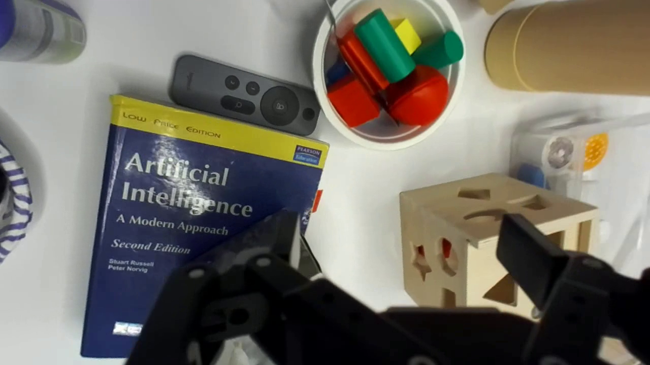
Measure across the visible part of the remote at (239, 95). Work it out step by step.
Physical span ≈ 14.1 cm
Endpoints: (173, 76), (317, 118)
Span in pixels = √((317 - 173)² + (118 - 76)²) = 150 px
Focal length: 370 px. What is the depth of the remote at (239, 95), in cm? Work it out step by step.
Depth = focal length × physical span / span in pixels = 370 × 14.1 / 150 = 34.8 cm
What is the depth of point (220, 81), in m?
0.348
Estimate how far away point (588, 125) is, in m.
0.474
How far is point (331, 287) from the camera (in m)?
0.095
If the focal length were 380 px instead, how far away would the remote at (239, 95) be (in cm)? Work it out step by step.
Depth = focal length × physical span / span in pixels = 380 × 14.1 / 150 = 35.7 cm
